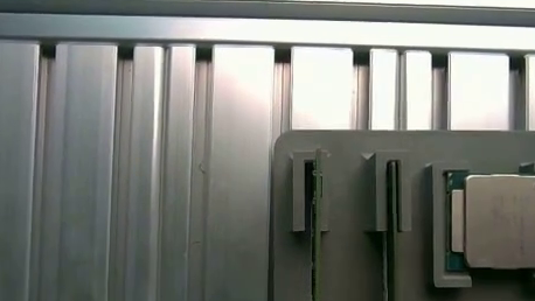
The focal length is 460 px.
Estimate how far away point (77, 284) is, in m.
0.23
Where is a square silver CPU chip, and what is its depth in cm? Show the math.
Location: (502, 204)
Opposite edges: (505, 175), (505, 268)
Span in pixels = 268 - 175 = 93 px
Real span ≈ 4.2 cm
Distance = focal length × real span / span in pixels = 460 × 4.2 / 93 = 20.8 cm
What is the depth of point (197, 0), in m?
0.23
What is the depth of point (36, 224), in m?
0.23
